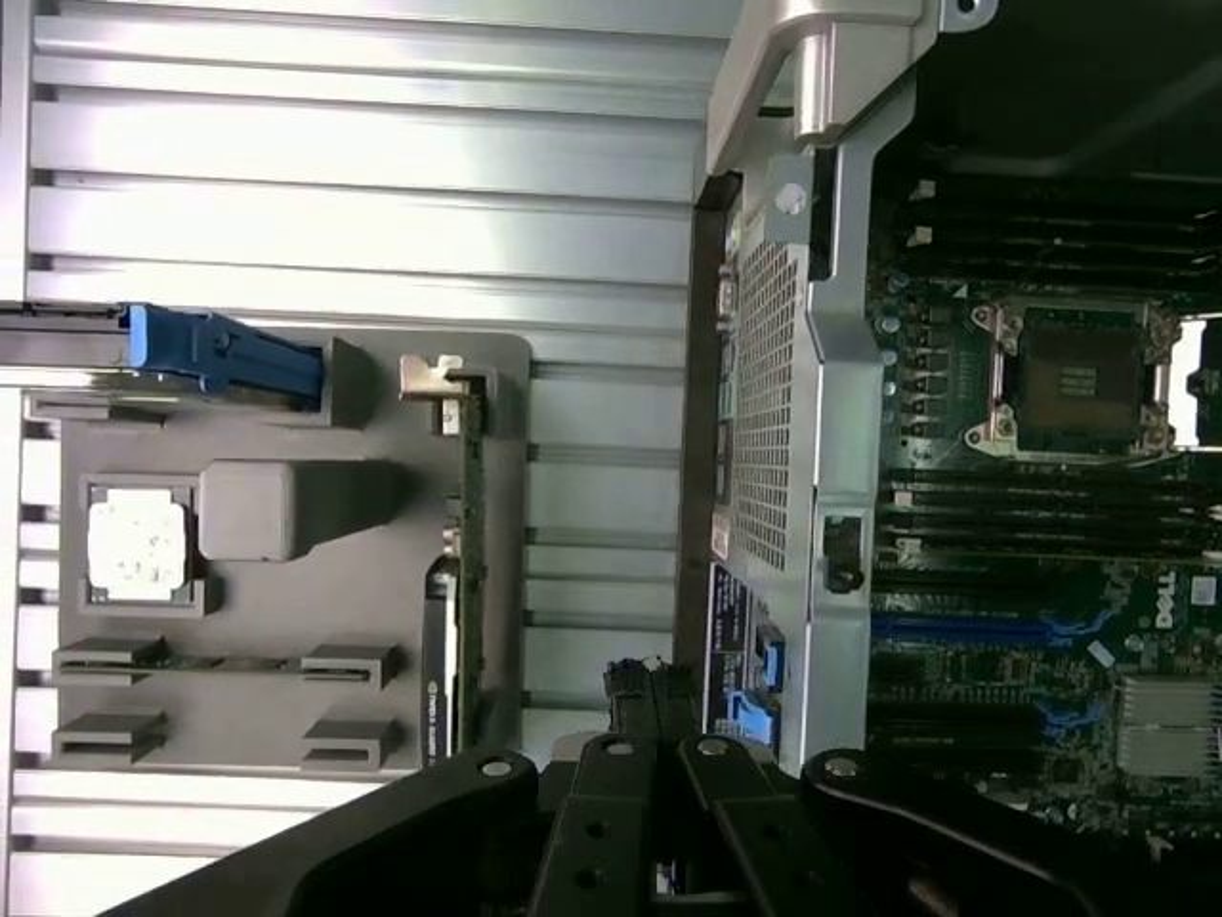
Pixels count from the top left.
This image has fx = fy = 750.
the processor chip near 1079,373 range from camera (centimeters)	34.3
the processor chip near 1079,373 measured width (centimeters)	5.8
